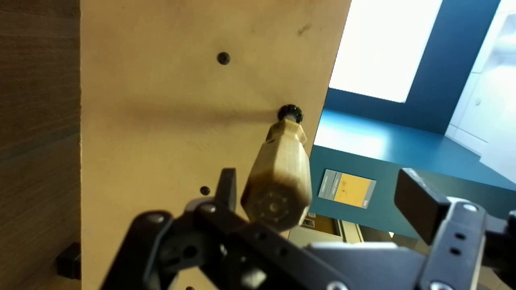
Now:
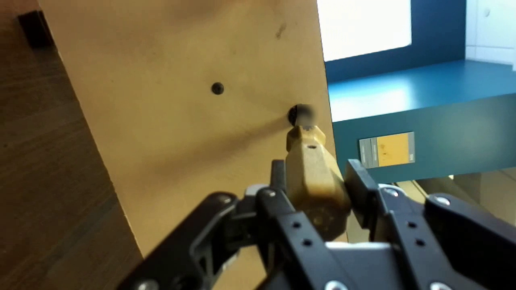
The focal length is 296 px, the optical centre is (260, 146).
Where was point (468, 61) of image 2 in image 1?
[446, 138]
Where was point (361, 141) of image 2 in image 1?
[327, 171]
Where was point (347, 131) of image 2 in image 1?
[319, 157]
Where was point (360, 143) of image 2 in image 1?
[325, 173]
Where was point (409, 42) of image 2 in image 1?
[403, 101]
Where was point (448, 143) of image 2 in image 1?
hidden
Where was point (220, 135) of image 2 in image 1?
[207, 104]
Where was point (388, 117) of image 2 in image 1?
[359, 158]
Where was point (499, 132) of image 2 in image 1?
hidden
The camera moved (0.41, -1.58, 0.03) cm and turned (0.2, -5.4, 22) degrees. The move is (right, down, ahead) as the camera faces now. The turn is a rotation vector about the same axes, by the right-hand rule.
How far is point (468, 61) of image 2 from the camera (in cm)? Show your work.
Match in image 1: (446, 138)
Lens distortion: small
With the camera's turn undone = (446, 138) rotated by (-0.2, 5.4, -22) degrees = (469, 59)
Disparity in y = 59 - 61 = -2 px, too small to triangulate
Depth by eye ≈ 316.1 cm
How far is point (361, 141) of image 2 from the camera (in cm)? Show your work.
Match in image 1: (327, 171)
Lens distortion: small
With the camera's turn undone = (327, 171) rotated by (-0.2, 5.4, -22) degrees = (361, 140)
Disparity in y = 140 - 141 = -1 px, too small to triangulate
Depth by eye ≈ 220.1 cm
